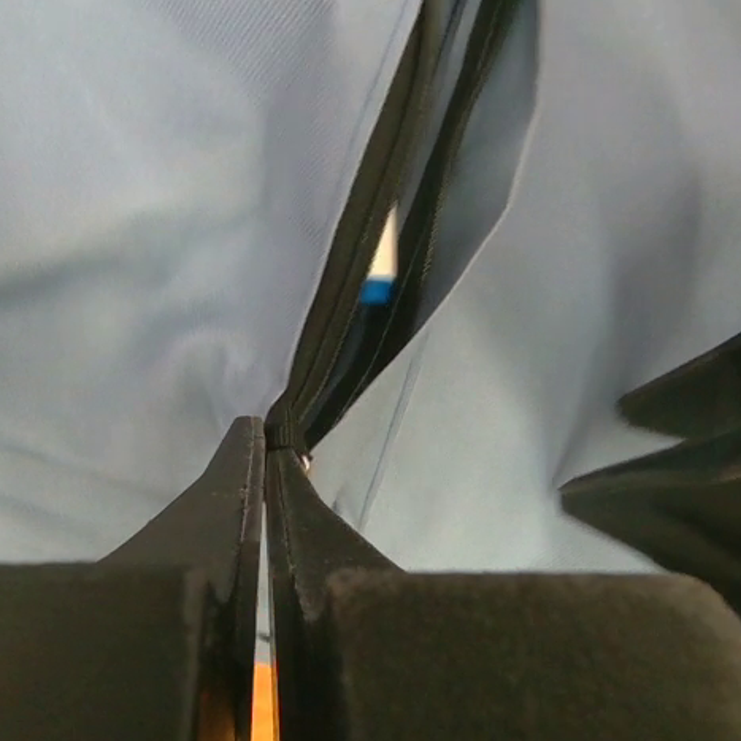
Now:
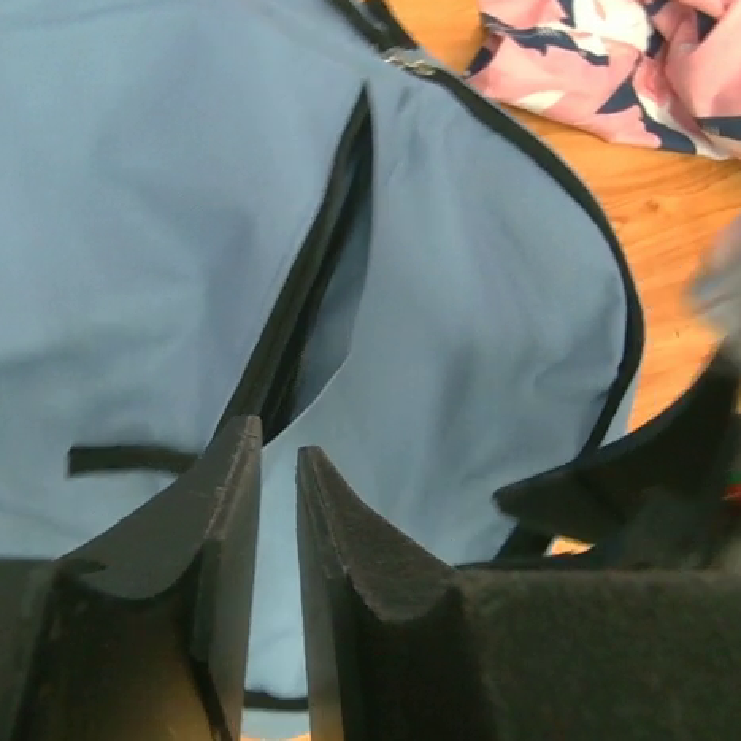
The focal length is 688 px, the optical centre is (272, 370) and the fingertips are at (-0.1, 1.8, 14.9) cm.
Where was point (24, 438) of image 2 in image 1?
[70, 374]
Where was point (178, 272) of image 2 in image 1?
[238, 115]
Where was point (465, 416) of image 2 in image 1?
[686, 286]
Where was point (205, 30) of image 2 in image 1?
out of view
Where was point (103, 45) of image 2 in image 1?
out of view
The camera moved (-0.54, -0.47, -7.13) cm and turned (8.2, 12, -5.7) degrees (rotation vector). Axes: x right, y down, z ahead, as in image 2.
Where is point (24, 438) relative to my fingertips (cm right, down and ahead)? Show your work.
In image 1: (70, 374)
Lens distortion: small
Corrected for the turn = (70, 374) rotated by (-8.2, -12, 5.7) degrees = (-107, 448)
Disparity in x = -107 − 24 = -131 px
Pixels from centre = -107 − 272 = -379 px
Depth = (focal length × move right − pixels from centre × move ahead) ÷ disparity = (688 × (-0.54) − (-379) × (-7.13)) ÷ (-131) = (-371.52 − 2702.27) ÷ (-131) = -3073.79 ÷ (-131) = 23.5 cm
Right of the camera = (x − centre x) × depth ÷ focal length = (24 − 272) × 23.5 ÷ 688 = -8.5 cm
Down from the camera = (y − centre y) × depth ÷ focal length = (438 − 370) × 23.5 ÷ 688 = 2.3 cm
From the fingertips = (right, down, depth) − fingertips = (-8.5, 2.3, 23.5) − (-0.1, 1.8, 14.9) = (-8.4, 0.5, 8.6) cm
If I closed now, would that point be between the fingertips? no
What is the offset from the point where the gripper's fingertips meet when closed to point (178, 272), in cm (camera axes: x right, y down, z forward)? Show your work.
In image 1: (238, 115)
Lens distortion: small
Corrected for the turn = (238, 115) rotated by (-8.2, -12, 5.7) degrees = (115, 207)
Disparity in y = 207 − 272 = -65 px
Pixels from centre = 207 − 370 = -163 px
Depth = (focal length × move down − pixels from centre × move ahead) ÷ disparity = (688 × (-0.47) − (-163) × (-7.13)) ÷ (-65) = (-323.36 − 1162.19) ÷ (-65) = -1485.55 ÷ (-65) = 22.9 cm
Right of the camera = (x − centre x) × depth ÷ focal length = (178 − 272) × 22.9 ÷ 688 = -3.1 cm
Down from the camera = (y − centre y) × depth ÷ focal length = (272 − 370) × 22.9 ÷ 688 = -3.3 cm
From the fingertips = (right, down, depth) − fingertips = (-3.1, -3.3, 22.9) − (-0.1, 1.8, 14.9) = (-3.0, -5.1, 8.0) cm
If I closed now, would that point be between the fingertips? no
